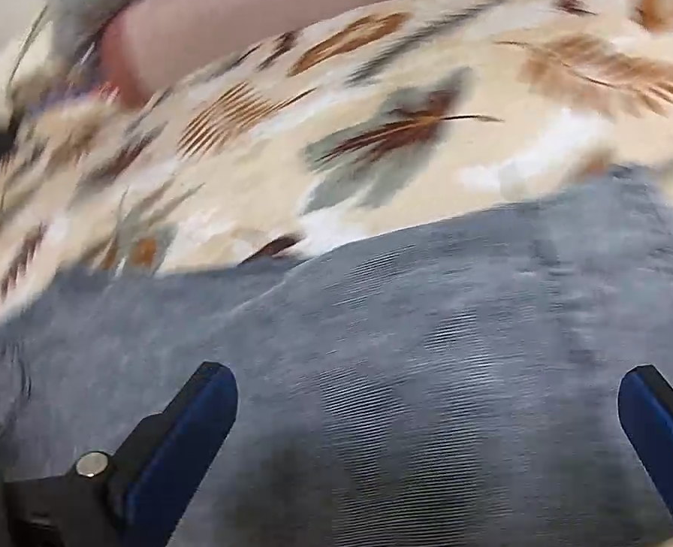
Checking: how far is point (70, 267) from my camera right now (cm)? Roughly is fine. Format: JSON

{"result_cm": 35}

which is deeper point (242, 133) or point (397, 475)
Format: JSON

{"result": "point (242, 133)"}

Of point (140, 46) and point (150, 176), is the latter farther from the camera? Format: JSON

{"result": false}

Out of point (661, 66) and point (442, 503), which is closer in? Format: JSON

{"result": "point (442, 503)"}

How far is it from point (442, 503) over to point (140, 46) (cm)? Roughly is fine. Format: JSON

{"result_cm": 79}

